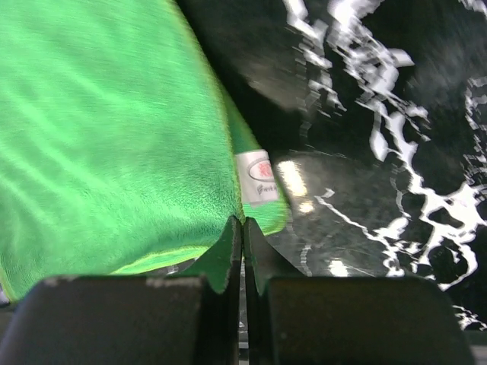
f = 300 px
How far apart, point to point, are the green towel at (x=122, y=132) and the white label at (x=257, y=182)?
I'd say 100 mm.
